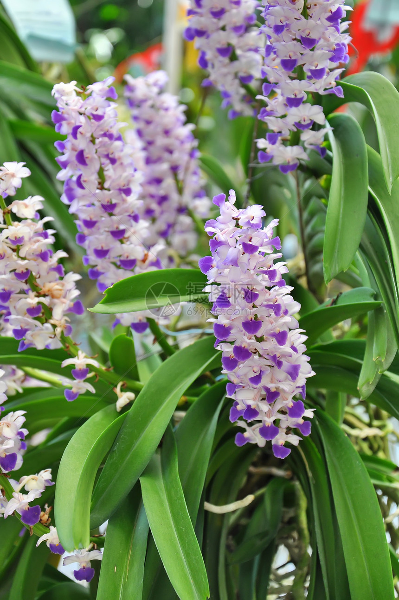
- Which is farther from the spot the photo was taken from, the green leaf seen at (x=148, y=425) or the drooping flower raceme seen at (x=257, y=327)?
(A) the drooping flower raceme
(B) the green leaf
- (B) the green leaf
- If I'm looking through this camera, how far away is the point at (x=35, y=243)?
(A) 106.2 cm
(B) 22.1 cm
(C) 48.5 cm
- (C) 48.5 cm
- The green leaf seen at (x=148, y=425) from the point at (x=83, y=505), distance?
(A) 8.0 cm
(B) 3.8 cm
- (A) 8.0 cm
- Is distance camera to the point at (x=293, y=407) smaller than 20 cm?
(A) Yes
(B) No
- (B) No
